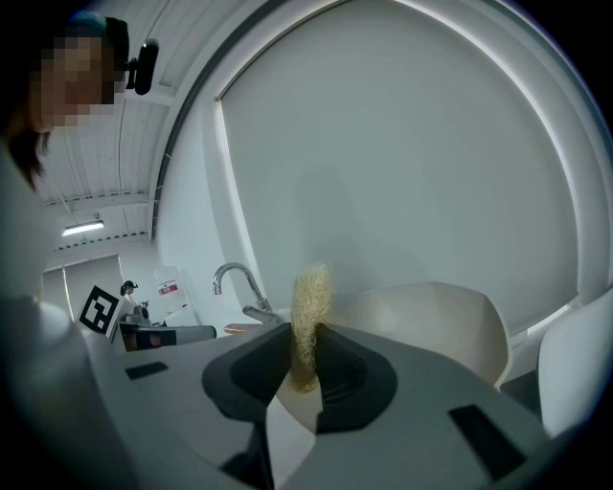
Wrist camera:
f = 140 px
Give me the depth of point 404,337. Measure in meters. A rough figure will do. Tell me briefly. Roughly 0.22 m.
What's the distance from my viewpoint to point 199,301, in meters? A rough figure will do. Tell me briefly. Around 0.99 m.
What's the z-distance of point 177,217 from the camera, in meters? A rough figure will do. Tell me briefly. Looks like 1.00 m.
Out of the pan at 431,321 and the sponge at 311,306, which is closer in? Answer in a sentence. The sponge is nearer.
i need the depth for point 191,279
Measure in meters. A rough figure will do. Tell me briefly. Roughly 1.00 m.
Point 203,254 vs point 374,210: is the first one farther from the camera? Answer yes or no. Yes
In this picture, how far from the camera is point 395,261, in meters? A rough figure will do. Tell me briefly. Roughly 0.41 m.
